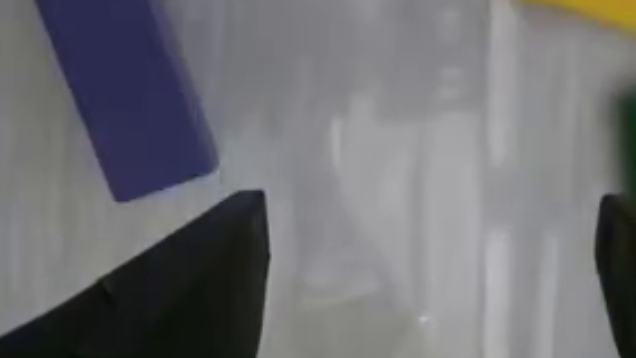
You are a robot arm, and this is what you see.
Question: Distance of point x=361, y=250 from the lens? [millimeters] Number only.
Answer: 201

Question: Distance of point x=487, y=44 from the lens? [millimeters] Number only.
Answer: 186

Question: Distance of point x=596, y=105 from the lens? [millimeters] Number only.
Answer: 193

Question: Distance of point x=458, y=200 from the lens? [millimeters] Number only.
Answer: 198

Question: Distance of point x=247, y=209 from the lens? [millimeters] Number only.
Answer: 97

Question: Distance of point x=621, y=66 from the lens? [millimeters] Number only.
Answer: 190

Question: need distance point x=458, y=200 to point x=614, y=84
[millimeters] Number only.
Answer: 52

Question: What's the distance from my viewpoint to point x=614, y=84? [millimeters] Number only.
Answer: 191

